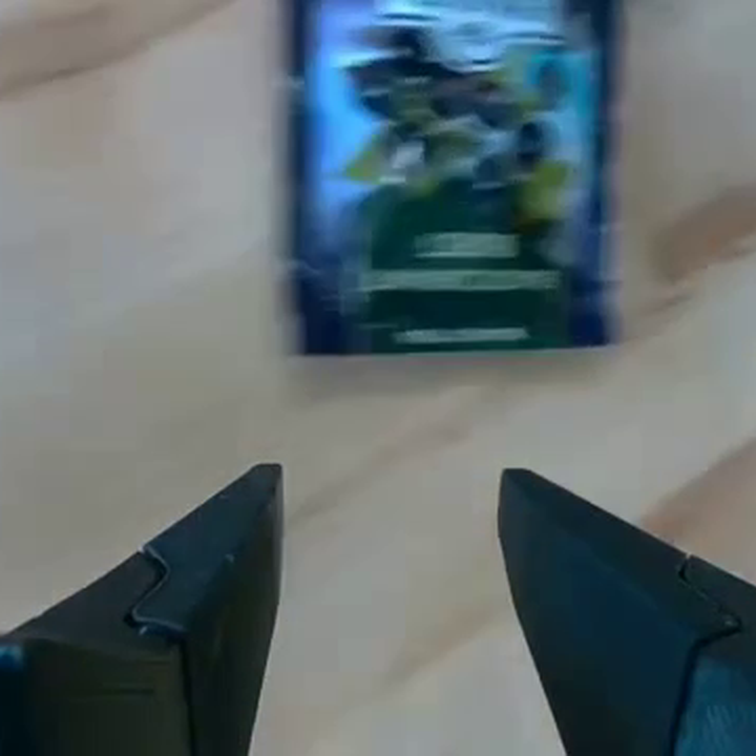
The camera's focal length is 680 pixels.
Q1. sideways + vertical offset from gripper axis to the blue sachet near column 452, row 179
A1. You'd move 0.9 centimetres to the right and 4.8 centimetres up.

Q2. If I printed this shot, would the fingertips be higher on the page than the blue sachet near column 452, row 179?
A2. No.

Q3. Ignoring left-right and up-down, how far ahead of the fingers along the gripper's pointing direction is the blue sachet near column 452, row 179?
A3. 2.7 centimetres or so.

